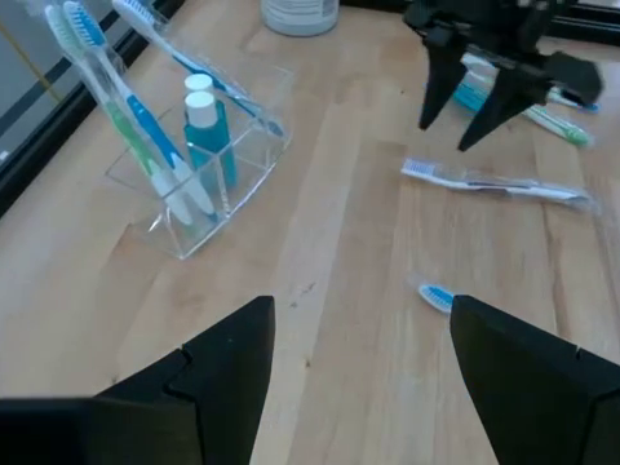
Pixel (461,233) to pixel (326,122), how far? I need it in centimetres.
19.3 cm
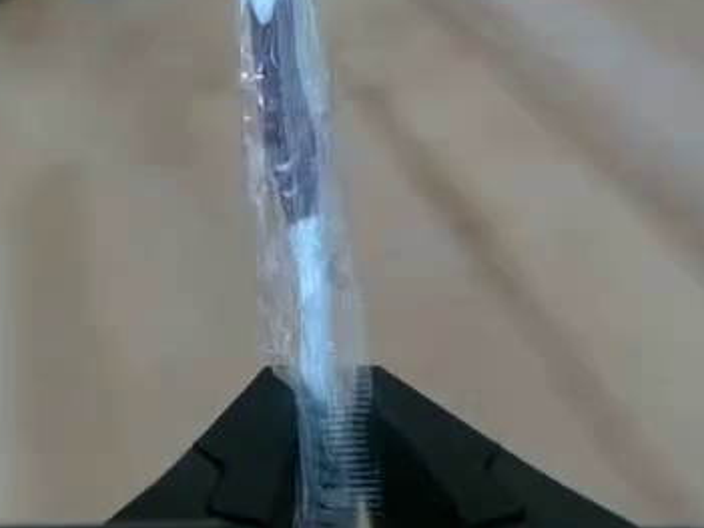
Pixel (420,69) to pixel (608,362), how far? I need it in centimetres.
14.8 cm
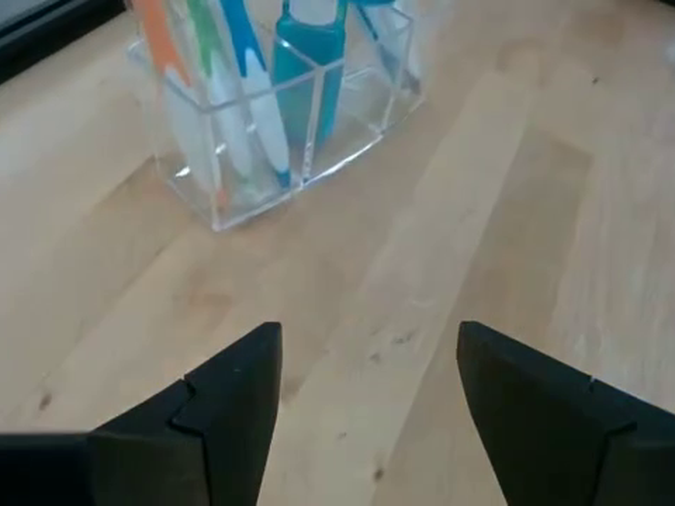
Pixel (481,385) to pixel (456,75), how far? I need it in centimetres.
30.7 cm
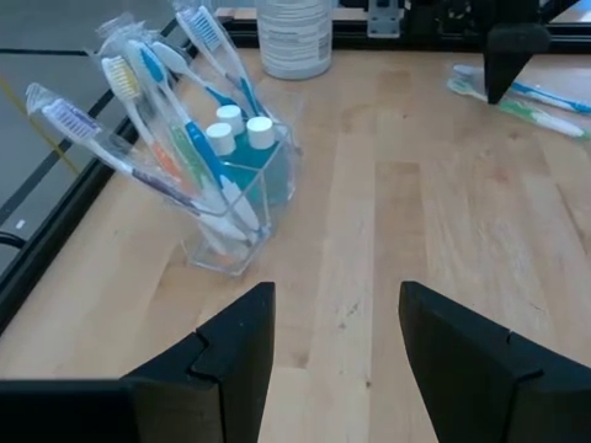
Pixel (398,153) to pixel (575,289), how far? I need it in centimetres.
22.3 cm
